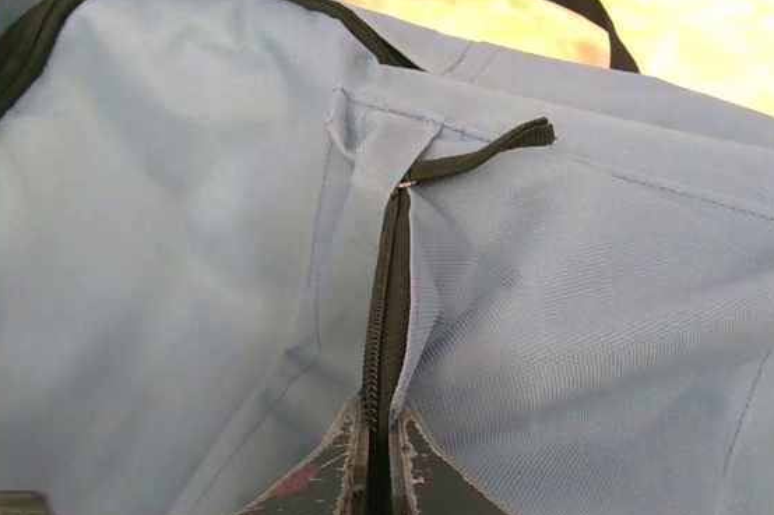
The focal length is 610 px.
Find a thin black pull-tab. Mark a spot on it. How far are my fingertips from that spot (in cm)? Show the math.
Where the fingertips would meet: pixel (383, 408), depth ≈ 14.9 cm
Thin black pull-tab: pixel (532, 133), depth ≈ 24.2 cm
Forward = object depth - fingertip depth = 24.2 - 14.9 = 9.3 cm
Right of the fingertips ≈ 5.7 cm
Down from the fingertips ≈ -9.8 cm
Distance = √(forward² + right² + down²) = √(9.3² + 5.7² + (-9.8)²) = 14.7 cm
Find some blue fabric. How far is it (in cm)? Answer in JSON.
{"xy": [672, 370], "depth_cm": 22.4}
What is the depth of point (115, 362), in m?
0.253
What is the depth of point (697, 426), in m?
0.226
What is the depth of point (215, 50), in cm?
27.3
